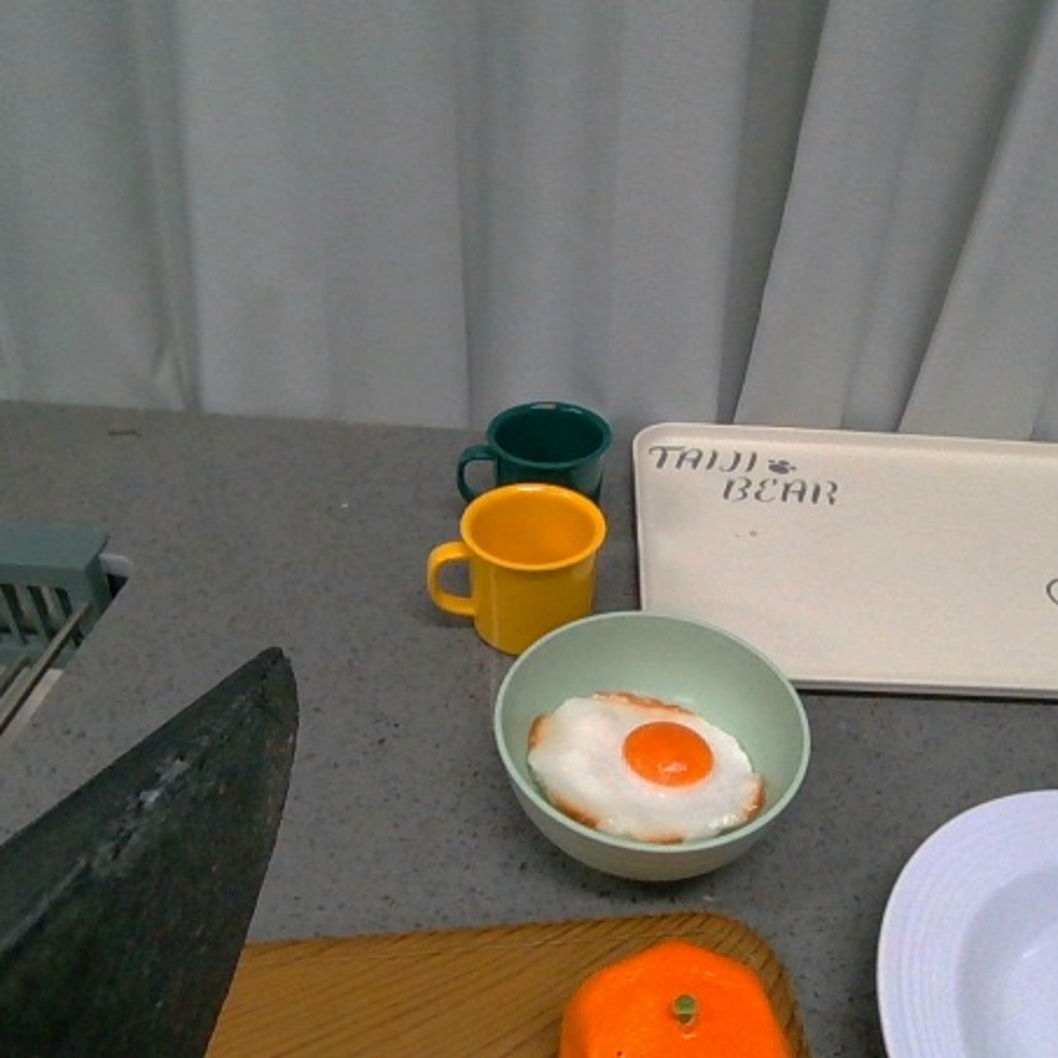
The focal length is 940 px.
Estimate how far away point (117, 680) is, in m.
0.484
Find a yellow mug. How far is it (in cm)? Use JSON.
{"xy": [529, 545], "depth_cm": 52.8}
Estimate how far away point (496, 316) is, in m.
0.682
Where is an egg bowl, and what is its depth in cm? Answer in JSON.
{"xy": [694, 664], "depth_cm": 45.7}
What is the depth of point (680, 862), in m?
0.355
